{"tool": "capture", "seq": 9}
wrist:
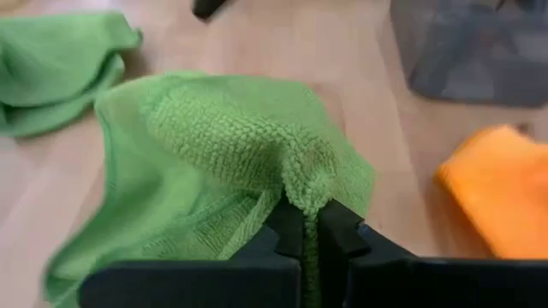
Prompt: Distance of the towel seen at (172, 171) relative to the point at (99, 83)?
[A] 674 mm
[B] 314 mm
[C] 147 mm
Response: C

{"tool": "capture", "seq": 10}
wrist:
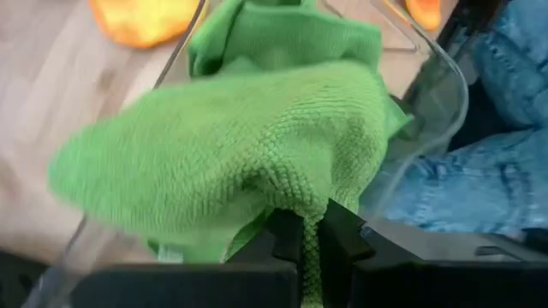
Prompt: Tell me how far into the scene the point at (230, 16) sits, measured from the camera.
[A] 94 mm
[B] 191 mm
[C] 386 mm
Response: B

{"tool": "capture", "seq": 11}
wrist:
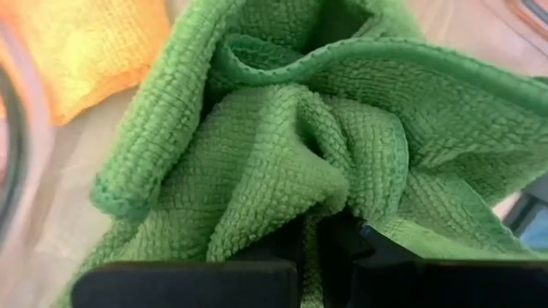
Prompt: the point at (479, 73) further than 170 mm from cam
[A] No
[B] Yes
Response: A

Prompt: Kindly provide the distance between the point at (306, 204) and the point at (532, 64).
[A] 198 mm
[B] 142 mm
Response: B

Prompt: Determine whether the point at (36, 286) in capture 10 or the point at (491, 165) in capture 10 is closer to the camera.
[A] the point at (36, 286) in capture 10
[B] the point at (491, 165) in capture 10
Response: A

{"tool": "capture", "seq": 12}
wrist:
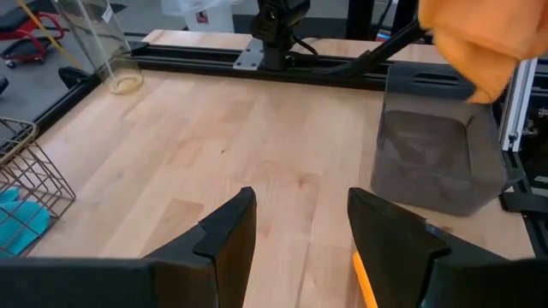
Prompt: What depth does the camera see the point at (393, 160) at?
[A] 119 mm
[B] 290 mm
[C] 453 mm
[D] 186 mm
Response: B

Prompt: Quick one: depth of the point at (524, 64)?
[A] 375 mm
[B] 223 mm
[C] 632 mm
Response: A

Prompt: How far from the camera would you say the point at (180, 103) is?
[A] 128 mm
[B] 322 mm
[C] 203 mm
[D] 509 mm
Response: D

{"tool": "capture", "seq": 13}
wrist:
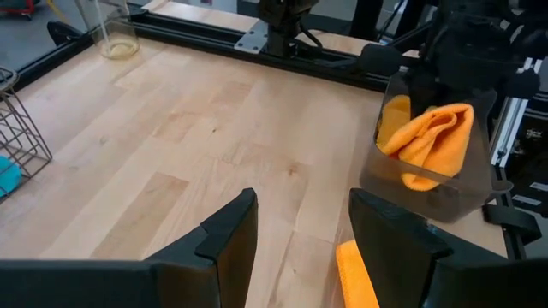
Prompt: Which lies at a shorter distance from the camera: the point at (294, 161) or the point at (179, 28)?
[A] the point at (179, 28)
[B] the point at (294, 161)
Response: B

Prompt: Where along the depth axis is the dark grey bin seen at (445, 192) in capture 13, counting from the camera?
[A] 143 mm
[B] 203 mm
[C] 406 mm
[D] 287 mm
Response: D

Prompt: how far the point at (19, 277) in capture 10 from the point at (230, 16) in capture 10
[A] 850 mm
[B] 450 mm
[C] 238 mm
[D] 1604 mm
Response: C

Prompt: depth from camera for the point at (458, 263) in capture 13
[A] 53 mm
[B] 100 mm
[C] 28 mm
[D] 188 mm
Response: A

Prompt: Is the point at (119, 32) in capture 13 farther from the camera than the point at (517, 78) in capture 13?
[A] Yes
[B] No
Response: A

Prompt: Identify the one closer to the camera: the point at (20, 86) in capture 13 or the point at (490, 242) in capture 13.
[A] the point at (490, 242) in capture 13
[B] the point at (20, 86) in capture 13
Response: A

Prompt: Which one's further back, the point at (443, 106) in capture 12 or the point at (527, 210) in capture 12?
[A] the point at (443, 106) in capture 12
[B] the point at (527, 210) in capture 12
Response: A

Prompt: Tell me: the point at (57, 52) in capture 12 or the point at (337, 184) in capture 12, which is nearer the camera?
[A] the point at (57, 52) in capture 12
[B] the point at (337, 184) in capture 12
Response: B

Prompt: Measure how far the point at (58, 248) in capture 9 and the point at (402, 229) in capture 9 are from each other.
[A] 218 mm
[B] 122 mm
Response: A

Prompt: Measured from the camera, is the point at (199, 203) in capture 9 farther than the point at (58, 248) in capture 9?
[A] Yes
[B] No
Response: B

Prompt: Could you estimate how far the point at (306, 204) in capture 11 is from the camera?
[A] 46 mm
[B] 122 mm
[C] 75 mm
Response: C

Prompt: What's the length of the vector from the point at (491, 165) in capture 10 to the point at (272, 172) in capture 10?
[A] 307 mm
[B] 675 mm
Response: B

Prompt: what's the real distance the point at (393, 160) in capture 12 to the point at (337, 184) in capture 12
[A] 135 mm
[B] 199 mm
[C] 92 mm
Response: C

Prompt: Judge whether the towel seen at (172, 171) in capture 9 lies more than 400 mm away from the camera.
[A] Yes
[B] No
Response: B

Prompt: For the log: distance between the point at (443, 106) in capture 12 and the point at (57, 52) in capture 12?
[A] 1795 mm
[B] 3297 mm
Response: B

